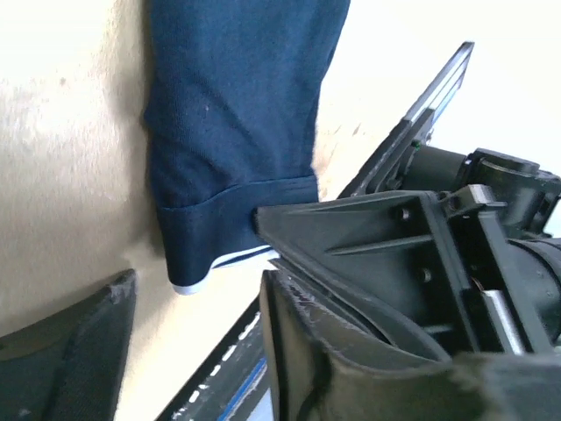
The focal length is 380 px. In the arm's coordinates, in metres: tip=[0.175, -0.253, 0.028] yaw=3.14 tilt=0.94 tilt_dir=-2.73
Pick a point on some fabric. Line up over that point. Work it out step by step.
Fabric: pixel (243, 52)
Going straight down, the gripper lands at: (191, 269)
Gap right in the picture ≈ 0.030 m
Gap up in the picture ≈ 0.079 m
Picture right, in the arm's axes = (cos(yaw), sin(yaw)) = (cos(3.14), sin(3.14)) = (-1.000, 0.002)
Picture up, in the arm's axes = (-sin(yaw), cos(yaw)) = (-0.002, -1.000)
Move = gap right · picture right + gap up · picture up = 0.030 · (-1.000, 0.002) + 0.079 · (-0.002, -1.000) = (-0.030, -0.079) m
New position = tip + move = (0.175, -0.253) + (-0.030, -0.079) = (0.145, -0.332) m
Length of the move = √((-0.030)² + (-0.079)²) = 0.085 m
Lined up to begin with (within 0.02 m)? 0.085 ≥ 0.02, so no
